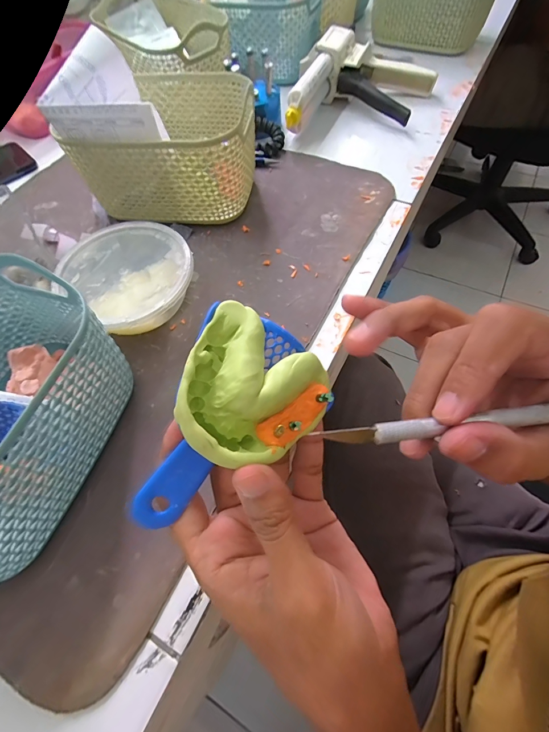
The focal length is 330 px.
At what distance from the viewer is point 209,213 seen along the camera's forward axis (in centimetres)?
31.1

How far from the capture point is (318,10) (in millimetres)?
440

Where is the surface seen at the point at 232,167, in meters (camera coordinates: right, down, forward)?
(-0.036, -0.169, 0.280)

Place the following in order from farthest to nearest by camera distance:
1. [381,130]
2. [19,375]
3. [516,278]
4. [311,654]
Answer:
1. [516,278]
2. [381,130]
3. [19,375]
4. [311,654]

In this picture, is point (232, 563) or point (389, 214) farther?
point (389, 214)

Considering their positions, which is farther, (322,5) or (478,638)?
(322,5)

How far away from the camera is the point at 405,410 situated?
14.4 cm

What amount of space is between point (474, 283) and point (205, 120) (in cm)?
120.2

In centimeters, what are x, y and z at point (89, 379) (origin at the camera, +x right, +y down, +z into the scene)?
(-10.5, 0.8, 18.7)

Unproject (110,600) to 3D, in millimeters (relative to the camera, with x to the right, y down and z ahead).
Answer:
(-92, 131, 185)

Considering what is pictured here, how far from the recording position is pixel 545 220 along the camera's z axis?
1.301 m

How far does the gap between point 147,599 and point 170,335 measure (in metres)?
0.178

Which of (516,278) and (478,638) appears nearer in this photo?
(478,638)

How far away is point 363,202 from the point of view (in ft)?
1.091

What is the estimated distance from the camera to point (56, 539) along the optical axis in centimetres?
20.4

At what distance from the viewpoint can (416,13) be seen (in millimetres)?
450

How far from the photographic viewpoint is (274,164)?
367 millimetres

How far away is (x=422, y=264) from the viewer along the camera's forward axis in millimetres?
1286

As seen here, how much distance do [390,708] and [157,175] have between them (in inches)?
14.72

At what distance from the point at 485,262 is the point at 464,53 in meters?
0.936

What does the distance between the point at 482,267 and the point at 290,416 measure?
1395 millimetres

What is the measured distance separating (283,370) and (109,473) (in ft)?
0.520

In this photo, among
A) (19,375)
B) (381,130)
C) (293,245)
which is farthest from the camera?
(381,130)
